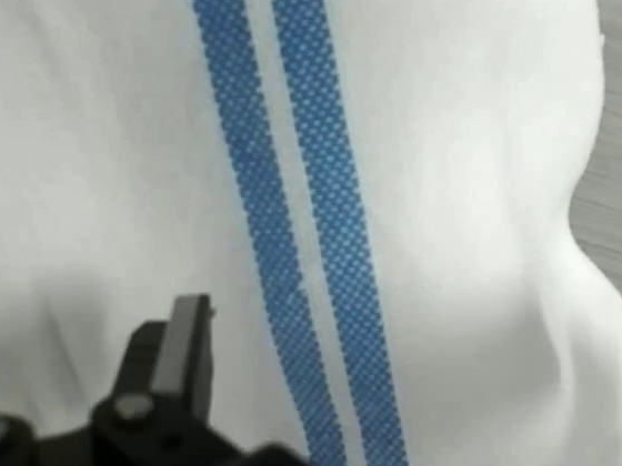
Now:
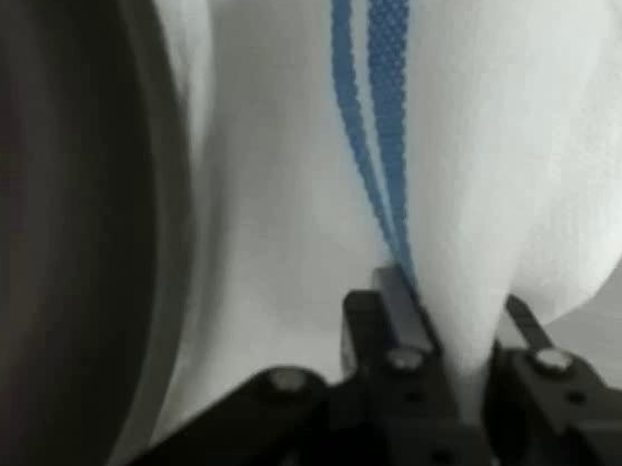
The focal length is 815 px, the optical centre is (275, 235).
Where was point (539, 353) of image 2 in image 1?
on the gripper
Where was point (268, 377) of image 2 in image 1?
on the gripper
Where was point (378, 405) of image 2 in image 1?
on the gripper
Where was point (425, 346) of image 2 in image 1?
on the gripper
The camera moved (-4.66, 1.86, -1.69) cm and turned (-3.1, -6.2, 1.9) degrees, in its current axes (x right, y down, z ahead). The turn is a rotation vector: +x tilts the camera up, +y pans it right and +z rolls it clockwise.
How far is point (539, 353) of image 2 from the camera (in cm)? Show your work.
Same point in image 1: it moves with the camera, so can't triangulate
Estimated depth ~ 13.2 cm
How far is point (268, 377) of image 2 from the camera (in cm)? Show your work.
Same point in image 1: it moves with the camera, so can't triangulate
Estimated depth ~ 12.2 cm
